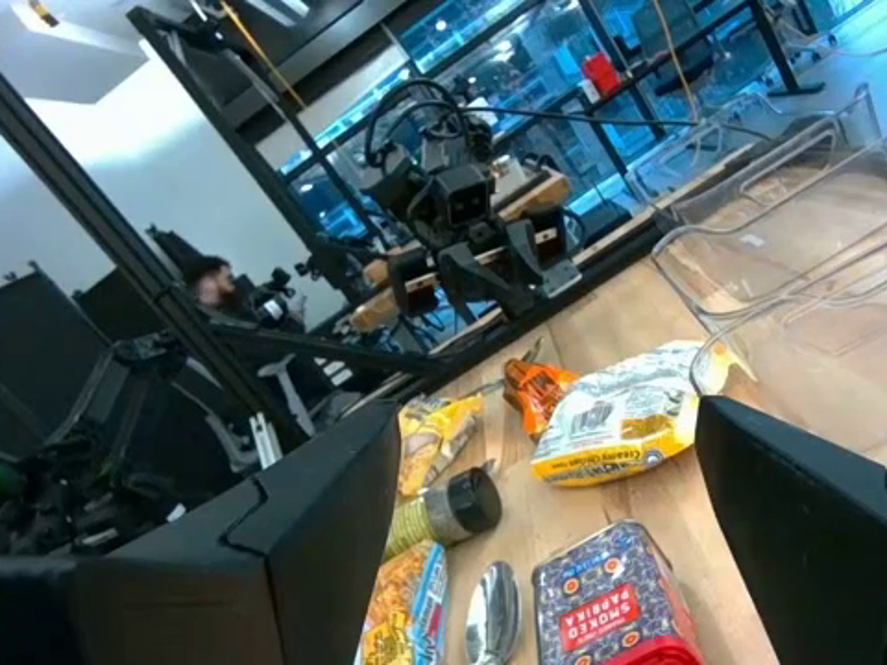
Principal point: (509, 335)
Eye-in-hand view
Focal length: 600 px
(1) Can you work out the 3D position of the packet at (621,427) relative to the camera? Please use x forward, y right, z up and give the numbers in metres.
Solution: (0.388, 0.075, -0.064)
